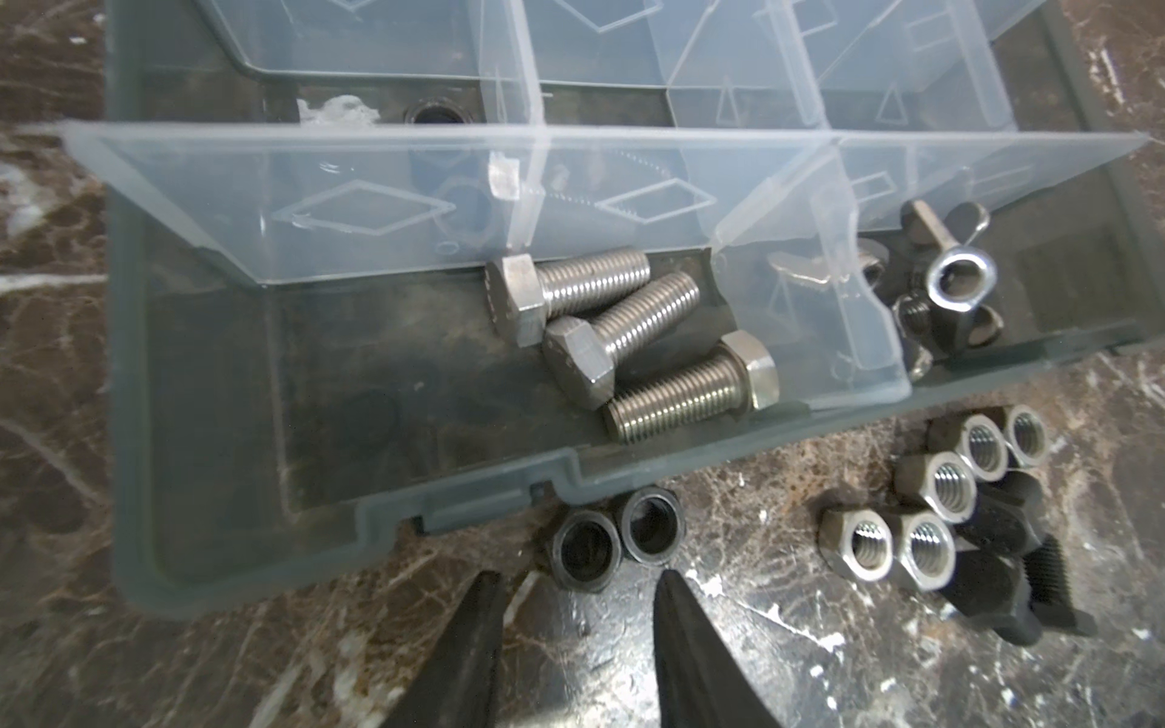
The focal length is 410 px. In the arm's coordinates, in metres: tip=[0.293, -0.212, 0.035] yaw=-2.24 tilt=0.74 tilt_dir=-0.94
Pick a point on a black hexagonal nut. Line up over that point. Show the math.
Black hexagonal nut: pixel (1005, 526)
Where the gripper would land: (558, 578)
Offset right in the picture ≈ 0.163 m
Offset up in the picture ≈ 0.008 m
Picture right, in the arm's axes = (cos(yaw), sin(yaw)) = (cos(-2.24), sin(-2.24)) = (-0.620, -0.784)
Picture up, in the arm's axes = (-sin(yaw), cos(yaw)) = (0.784, -0.620)
Move = offset right * picture right + offset up * picture up = 0.163 * (-0.620, -0.784) + 0.008 * (0.784, -0.620) = (-0.095, -0.133) m
New position = tip + move = (0.293, -0.212) + (-0.095, -0.133) = (0.198, -0.345) m
Length of the move = sqrt((-0.095)^2 + (-0.133)^2) = 0.163 m
Lined up already (within 0.02 m)? 0.163 >= 0.02, so no
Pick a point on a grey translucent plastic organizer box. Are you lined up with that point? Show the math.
Grey translucent plastic organizer box: pixel (329, 405)
Where the gripper would land: (558, 578)
Offset right in the picture ≈ -0.063 m
Offset up in the picture ≈ 0.043 m
Picture right, in the arm's axes = (cos(yaw), sin(yaw)) = (cos(-2.24), sin(-2.24)) = (-0.620, -0.784)
Picture up, in the arm's axes = (-sin(yaw), cos(yaw)) = (0.784, -0.620)
Move = offset right * picture right + offset up * picture up = -0.063 * (-0.620, -0.784) + 0.043 * (0.784, -0.620) = (0.073, 0.023) m
New position = tip + move = (0.293, -0.212) + (0.073, 0.023) = (0.366, -0.189) m
Length of the move = sqrt(0.073^2 + 0.023^2) = 0.077 m
Lined up (within 0.02 m)? 0.077 >= 0.02, so no
